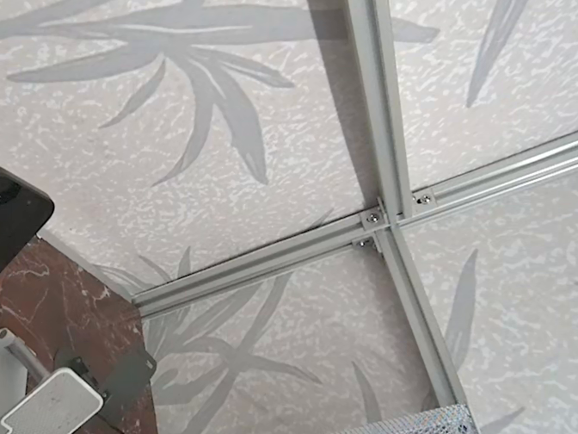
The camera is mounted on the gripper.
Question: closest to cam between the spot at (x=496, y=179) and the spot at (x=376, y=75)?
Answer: The spot at (x=376, y=75)

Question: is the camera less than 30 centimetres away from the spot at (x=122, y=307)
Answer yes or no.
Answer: No

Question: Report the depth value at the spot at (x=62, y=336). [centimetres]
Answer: About 60.0 centimetres

